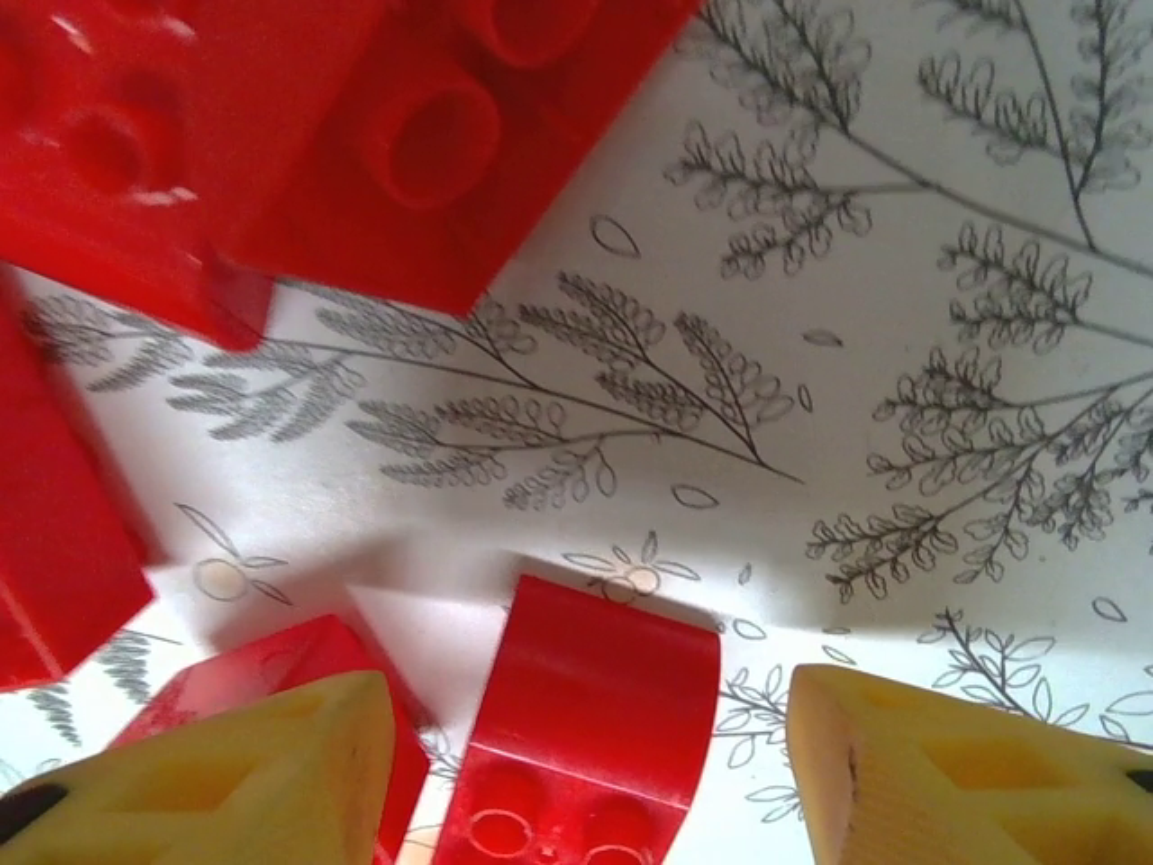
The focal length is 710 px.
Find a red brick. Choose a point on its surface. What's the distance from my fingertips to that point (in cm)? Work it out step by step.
Where the fingertips would meet: pixel (590, 699), depth ≈ 9.3 cm
Red brick: pixel (602, 710), depth ≈ 9.4 cm
Ahead = object depth - fingertip depth = 9.4 - 9.3 = 0.1 cm
Right of the fingertips ≈ 0.2 cm
Down from the fingertips ≈ 0.2 cm
Straight-line distance = sqrt(ahead^2 + right^2 + down^2) = sqrt(0.1^2 + 0.2^2 + 0.2^2) = 0.3 cm
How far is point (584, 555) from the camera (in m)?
0.10
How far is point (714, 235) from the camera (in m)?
0.09
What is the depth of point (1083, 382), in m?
0.09
